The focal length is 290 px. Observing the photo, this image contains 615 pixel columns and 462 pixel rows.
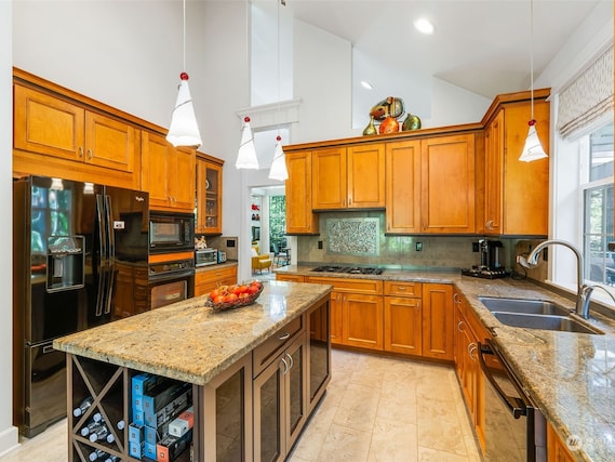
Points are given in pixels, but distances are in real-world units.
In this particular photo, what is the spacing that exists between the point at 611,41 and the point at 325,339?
8.36 ft

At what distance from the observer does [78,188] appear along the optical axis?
208 cm

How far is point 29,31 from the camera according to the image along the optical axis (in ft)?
8.22

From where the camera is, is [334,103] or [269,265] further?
[269,265]

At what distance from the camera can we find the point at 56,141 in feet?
7.30

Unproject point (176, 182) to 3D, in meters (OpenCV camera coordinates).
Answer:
(-1.62, -0.60, 3.52)

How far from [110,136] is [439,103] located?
3516mm

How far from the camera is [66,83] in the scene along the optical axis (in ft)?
9.18

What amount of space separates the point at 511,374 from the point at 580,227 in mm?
1754

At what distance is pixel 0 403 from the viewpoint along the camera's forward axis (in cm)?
175

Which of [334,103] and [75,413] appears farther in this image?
[334,103]

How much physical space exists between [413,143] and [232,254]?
2993 millimetres

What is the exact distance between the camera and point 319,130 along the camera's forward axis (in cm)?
394

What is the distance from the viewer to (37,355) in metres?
1.87

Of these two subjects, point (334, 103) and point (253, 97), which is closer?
point (334, 103)

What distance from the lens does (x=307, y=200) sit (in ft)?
11.9

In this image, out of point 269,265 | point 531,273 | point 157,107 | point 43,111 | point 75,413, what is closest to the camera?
point 75,413

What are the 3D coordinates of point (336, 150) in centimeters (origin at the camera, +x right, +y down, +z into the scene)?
(35, -97, 350)

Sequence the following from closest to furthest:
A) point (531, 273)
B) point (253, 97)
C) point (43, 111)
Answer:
point (43, 111)
point (531, 273)
point (253, 97)

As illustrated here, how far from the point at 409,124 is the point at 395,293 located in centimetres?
191

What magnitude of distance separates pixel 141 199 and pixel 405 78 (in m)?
3.51

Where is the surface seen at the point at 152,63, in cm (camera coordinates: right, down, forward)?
(-205, -222, 376)

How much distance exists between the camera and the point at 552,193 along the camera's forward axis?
2.31 meters
